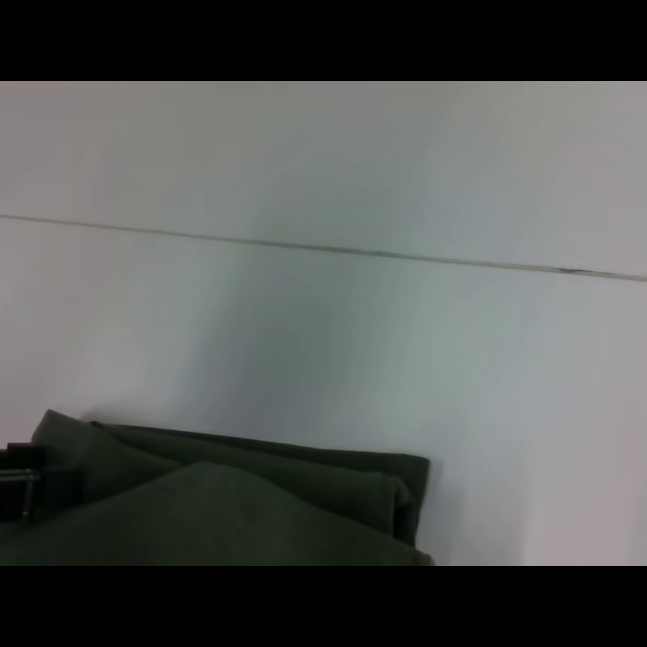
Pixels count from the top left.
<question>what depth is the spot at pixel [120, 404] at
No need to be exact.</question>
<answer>38 centimeters</answer>
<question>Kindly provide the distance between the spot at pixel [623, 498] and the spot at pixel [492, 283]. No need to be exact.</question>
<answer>14 centimeters</answer>
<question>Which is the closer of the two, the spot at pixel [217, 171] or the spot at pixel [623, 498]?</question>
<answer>The spot at pixel [623, 498]</answer>
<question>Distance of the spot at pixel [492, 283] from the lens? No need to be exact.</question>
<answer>36 centimeters</answer>
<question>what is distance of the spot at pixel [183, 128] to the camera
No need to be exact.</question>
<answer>54 centimeters</answer>
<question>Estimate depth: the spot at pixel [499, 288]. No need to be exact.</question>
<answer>36 centimeters</answer>
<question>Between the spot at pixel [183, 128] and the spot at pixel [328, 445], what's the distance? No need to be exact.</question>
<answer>34 centimeters</answer>
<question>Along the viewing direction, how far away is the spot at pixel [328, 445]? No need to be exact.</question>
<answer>33 centimeters</answer>
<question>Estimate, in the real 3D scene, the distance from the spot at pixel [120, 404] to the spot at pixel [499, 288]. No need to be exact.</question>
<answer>24 centimeters</answer>
